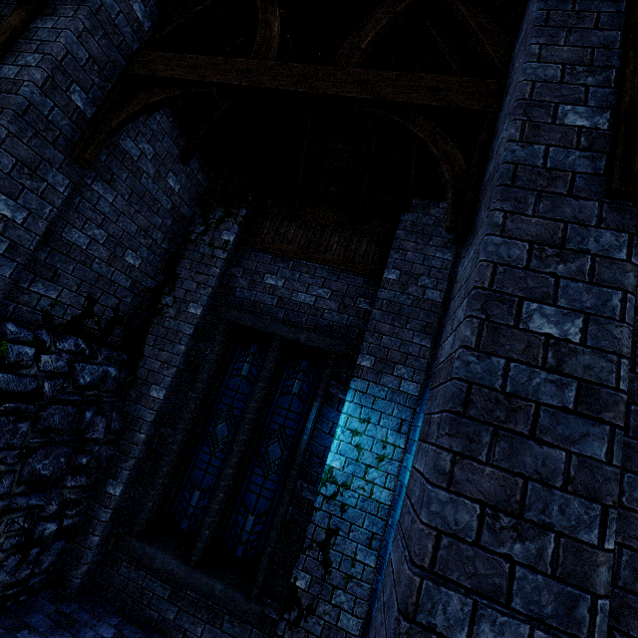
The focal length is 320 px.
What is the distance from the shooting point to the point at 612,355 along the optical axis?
5.48ft

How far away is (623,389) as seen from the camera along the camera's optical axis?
163 cm

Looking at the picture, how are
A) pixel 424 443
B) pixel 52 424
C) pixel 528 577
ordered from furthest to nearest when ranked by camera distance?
1. pixel 52 424
2. pixel 424 443
3. pixel 528 577

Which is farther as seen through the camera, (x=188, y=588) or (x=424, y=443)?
(x=188, y=588)

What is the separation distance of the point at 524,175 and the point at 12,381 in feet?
17.2

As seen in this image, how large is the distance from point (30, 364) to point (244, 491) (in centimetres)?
345

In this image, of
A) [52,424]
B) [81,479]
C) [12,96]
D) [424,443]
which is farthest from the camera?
[81,479]

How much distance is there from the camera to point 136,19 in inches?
157

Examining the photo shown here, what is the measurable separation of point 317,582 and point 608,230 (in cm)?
479

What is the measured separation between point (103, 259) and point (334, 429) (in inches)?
169

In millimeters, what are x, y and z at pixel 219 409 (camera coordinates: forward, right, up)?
(5609, -1744, -1586)

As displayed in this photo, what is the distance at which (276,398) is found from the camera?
5.52 metres

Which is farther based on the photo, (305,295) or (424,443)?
(305,295)

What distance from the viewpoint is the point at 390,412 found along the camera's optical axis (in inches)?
180

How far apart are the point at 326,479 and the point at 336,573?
1085 millimetres

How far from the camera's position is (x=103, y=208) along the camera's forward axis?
4539 millimetres

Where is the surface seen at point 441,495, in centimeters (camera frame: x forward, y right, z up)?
(159, 61, -88)

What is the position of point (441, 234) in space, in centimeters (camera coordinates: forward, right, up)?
(529, 202, 140)

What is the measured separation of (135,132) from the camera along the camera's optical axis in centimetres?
468

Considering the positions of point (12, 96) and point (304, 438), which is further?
point (304, 438)

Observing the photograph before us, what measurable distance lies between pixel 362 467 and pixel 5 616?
4.73m

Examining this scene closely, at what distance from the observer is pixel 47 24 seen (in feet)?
11.4

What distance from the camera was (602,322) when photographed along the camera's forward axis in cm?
173
